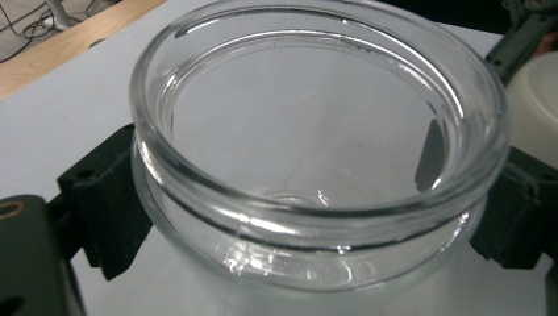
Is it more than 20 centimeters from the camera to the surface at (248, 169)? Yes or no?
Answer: no
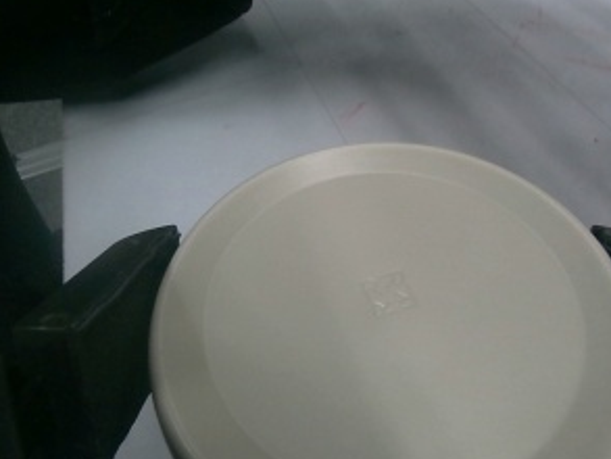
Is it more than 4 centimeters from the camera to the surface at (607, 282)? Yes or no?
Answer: yes
